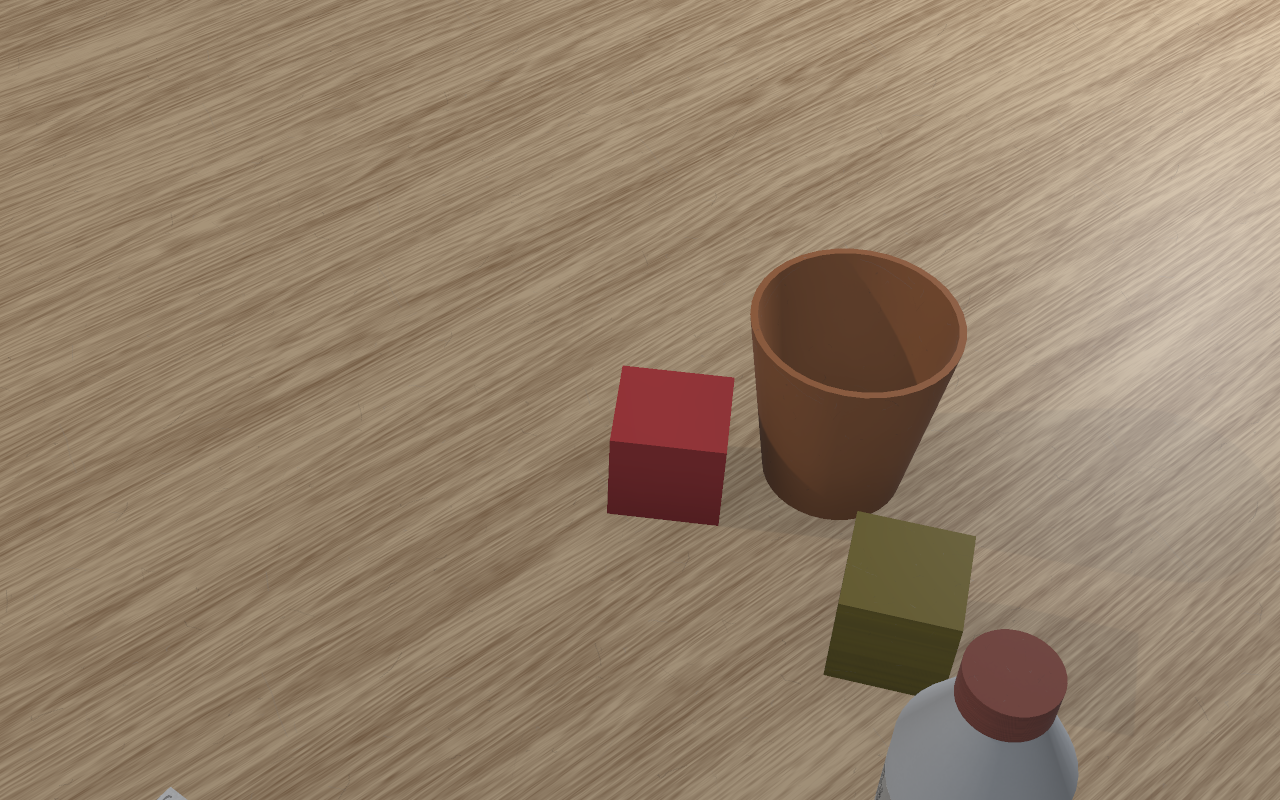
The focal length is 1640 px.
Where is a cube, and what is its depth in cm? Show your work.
Position in the image: (900, 604)
Edge pixels: (885, 688), (920, 524)
Apparent size = √((920 − 885)² + (688 − 524)²) = 168 px
Actual size ≈ 6.5 cm
Distance from the camera = focal length × actual size ÷ apparent size = 1640 × 6.5 ÷ 168 = 63.5 cm
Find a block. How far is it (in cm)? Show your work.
Position in the image: (669, 445)
Edge pixels: (660, 519), (676, 371)
Apparent size = √((676 − 660)² + (519 − 371)²) = 149 px
Actual size ≈ 6.2 cm
Distance from the camera = focal length × actual size ÷ apparent size = 1640 × 6.2 ÷ 149 = 68.2 cm
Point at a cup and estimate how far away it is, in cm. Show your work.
Position in the image: (849, 347)
Edge pixels: (776, 493), (891, 256)
Apparent size = √((891 − 776)² + (493 − 256)²) = 263 px
Actual size ≈ 11.0 cm
Distance from the camera = focal length × actual size ÷ apparent size = 1640 × 11.0 ÷ 263 = 68.6 cm
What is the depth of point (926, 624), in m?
0.60
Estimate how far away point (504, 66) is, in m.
0.91
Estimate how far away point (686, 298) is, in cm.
78.3
